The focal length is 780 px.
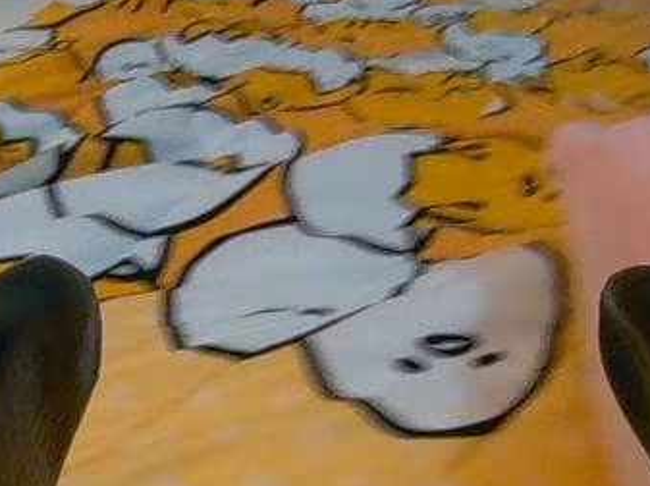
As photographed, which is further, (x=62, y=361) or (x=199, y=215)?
(x=199, y=215)

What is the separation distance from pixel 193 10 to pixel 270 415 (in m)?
0.69

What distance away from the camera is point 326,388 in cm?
29.9

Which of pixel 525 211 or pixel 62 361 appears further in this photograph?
pixel 525 211

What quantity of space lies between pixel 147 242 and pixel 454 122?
0.925ft

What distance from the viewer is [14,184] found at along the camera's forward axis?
45.6 centimetres

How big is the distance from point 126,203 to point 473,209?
198mm

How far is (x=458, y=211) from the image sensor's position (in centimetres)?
45.2

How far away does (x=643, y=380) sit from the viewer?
0.10 m

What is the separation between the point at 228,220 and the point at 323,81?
284 millimetres

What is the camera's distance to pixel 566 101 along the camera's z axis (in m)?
0.64

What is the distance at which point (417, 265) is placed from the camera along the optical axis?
39.2 cm

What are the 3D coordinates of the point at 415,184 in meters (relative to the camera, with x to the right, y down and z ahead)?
(0.054, -0.035, 0.478)

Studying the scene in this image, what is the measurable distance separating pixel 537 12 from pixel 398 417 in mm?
758

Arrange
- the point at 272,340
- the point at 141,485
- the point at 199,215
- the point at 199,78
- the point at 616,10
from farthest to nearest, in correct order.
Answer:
the point at 616,10
the point at 199,78
the point at 199,215
the point at 272,340
the point at 141,485

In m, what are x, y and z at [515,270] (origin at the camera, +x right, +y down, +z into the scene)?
(0.089, 0.013, 0.372)

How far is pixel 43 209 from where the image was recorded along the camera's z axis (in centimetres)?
42.7

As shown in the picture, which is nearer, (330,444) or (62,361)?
(62,361)

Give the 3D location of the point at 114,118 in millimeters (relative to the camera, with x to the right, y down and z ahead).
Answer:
(-153, -90, 563)

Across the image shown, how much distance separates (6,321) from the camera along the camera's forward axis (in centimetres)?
7.8

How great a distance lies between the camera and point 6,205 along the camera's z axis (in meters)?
0.43

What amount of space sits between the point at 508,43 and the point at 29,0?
590mm

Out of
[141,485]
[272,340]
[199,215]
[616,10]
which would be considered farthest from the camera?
[616,10]
